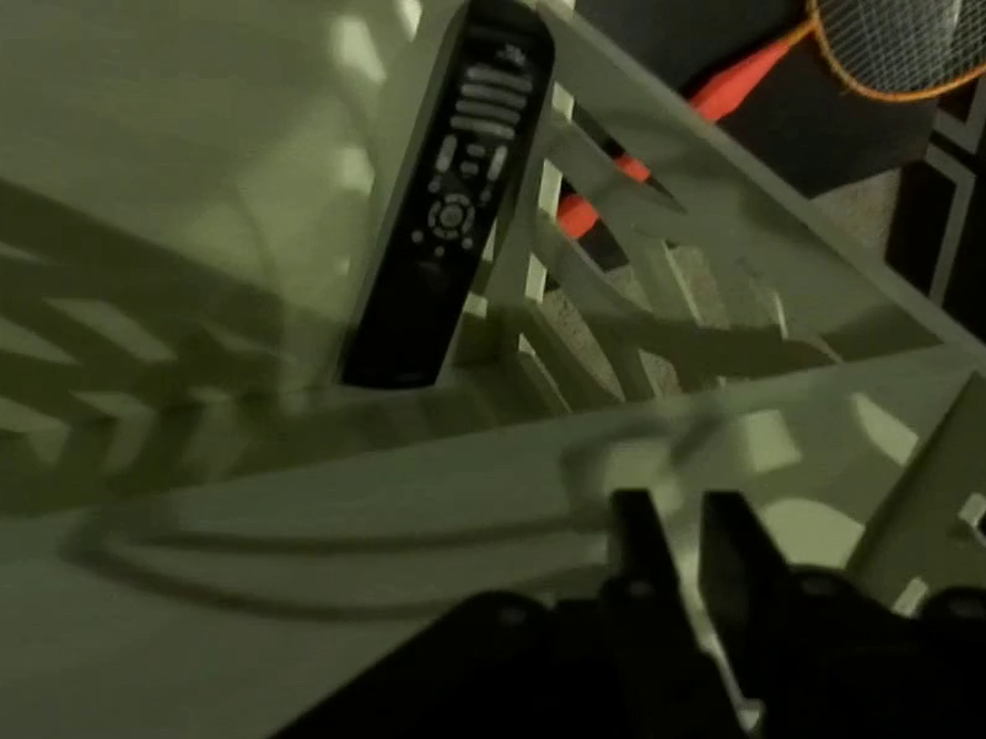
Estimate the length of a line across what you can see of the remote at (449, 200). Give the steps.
Actual size ≈ 5.6 cm
Endpoints: (403, 184), (498, 218)
Apparent size = √((498 - 403)² + (218 - 184)²) = 101 px
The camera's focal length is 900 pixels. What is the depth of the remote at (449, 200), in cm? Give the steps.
Depth = focal length · actual size / apparent size = 900 · 5.6 / 101 = 49.9 cm
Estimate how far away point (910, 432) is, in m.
0.263
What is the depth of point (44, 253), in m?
0.444
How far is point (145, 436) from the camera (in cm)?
52.2
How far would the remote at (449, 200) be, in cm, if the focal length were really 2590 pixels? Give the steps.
Depth = focal length · actual size / apparent size = 2590 · 5.6 / 101 = 143.6 cm
